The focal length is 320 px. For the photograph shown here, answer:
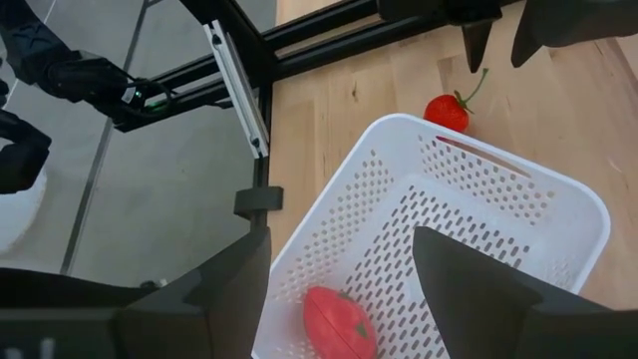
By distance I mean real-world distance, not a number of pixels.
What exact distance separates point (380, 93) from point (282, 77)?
5.35 inches

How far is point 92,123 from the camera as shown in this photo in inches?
88.75

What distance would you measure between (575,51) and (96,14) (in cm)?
390.4

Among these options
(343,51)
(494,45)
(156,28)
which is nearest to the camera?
(494,45)

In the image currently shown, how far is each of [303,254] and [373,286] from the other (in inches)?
2.85

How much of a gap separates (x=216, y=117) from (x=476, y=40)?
5.426 ft

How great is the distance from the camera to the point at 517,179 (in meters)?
0.199

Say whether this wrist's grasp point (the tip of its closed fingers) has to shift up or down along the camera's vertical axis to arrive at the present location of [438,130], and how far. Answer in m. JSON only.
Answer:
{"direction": "up", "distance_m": 0.053}

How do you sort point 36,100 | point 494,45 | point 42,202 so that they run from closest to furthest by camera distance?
point 494,45
point 42,202
point 36,100

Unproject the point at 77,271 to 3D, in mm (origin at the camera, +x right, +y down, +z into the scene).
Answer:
(-1287, 485, 1730)

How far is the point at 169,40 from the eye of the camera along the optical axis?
2298 mm

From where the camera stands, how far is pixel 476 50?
0.229 metres

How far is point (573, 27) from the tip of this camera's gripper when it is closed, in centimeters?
14.4

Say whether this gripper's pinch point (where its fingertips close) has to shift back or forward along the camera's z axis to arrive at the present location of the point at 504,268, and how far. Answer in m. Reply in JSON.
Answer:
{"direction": "back", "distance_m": 0.035}

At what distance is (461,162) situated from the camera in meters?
0.227

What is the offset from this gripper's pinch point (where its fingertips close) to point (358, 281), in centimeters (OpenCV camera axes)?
(2.6, 6.8, 17.0)

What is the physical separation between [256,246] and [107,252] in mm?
1955

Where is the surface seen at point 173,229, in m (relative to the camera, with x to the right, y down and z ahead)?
(-0.678, 0.230, 1.544)

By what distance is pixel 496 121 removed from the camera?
0.938 ft

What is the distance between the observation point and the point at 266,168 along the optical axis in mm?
375

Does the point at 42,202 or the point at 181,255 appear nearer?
the point at 181,255

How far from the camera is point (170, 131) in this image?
1847mm

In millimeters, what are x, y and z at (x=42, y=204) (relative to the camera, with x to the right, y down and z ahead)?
(-1813, 153, 2125)

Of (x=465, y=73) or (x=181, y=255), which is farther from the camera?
(x=181, y=255)

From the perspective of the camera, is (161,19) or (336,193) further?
(161,19)

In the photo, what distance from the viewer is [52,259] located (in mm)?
1861

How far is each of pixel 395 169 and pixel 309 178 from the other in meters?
0.100
